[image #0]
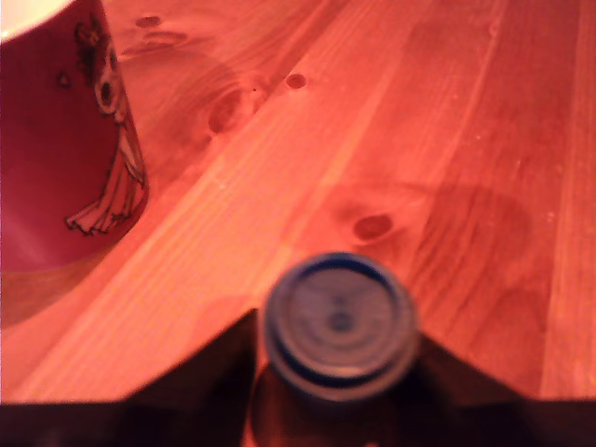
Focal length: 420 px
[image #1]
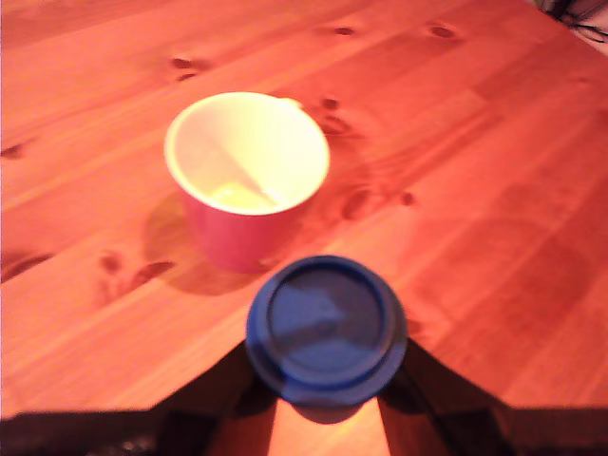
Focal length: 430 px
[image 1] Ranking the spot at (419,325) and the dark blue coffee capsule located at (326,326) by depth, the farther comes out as the spot at (419,325).
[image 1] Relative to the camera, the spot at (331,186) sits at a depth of 320 mm.
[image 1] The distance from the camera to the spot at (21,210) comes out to 269 mm.
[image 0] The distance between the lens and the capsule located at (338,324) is 93 mm.
